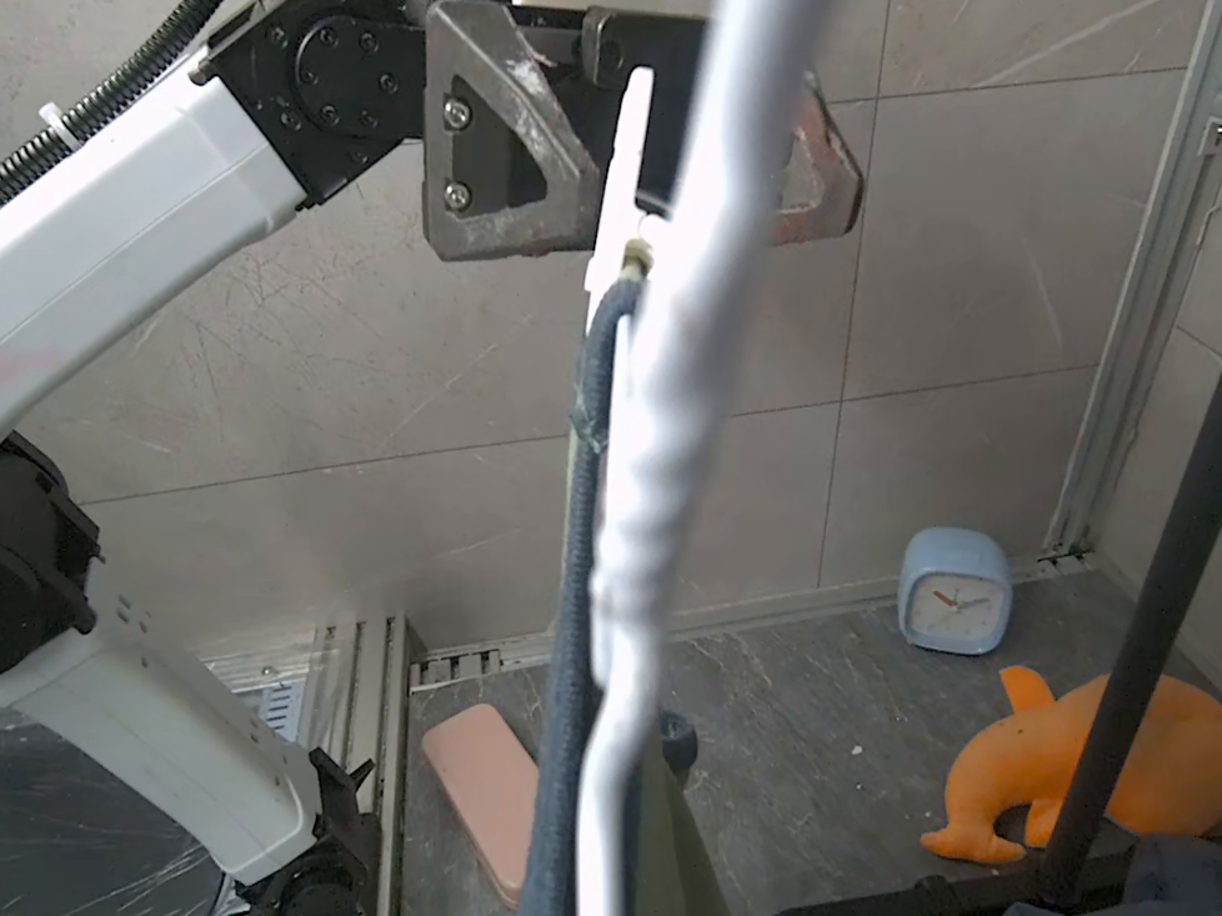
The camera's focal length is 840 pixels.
Question: If the image were cropped to keep only x < width / 2, would the orange plush be cut out? Return JSON.
Answer: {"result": "yes"}

Question: Would nudging the camera rightward bring the orange plush closer to the middle of the view? Return JSON.
Answer: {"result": "yes"}

